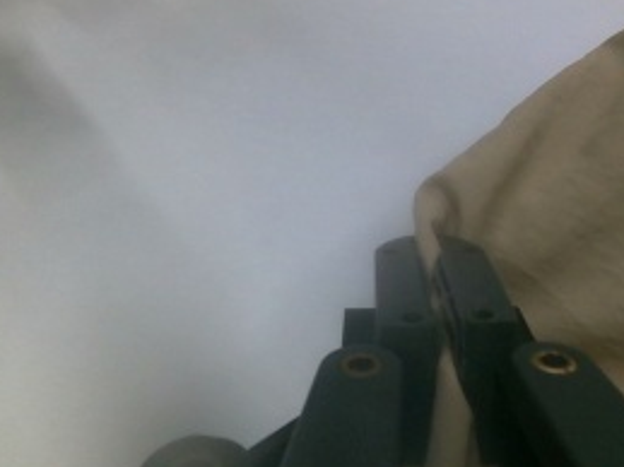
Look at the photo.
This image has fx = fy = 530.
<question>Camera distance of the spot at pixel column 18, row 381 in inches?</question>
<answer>5.0</answer>
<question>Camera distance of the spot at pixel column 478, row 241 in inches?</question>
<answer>4.4</answer>
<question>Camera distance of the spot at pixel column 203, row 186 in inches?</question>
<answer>5.9</answer>
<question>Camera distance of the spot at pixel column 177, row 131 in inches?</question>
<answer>6.5</answer>
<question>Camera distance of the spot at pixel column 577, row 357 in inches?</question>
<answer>2.6</answer>
